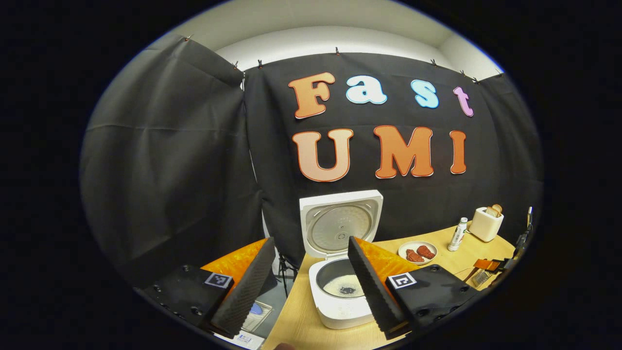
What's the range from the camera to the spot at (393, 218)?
Somewhere near 803 mm.
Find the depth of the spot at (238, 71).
Maybe 791 mm.
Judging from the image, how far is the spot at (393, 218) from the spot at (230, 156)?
Around 1016 mm, point to point.
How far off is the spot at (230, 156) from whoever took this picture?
The depth is 752 mm.
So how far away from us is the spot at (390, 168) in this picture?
It's 773 mm away.
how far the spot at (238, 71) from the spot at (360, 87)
859 mm
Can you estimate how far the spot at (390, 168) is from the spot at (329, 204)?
I'd say 563 mm.
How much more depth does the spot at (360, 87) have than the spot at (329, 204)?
The spot at (360, 87) is farther by 353 mm.
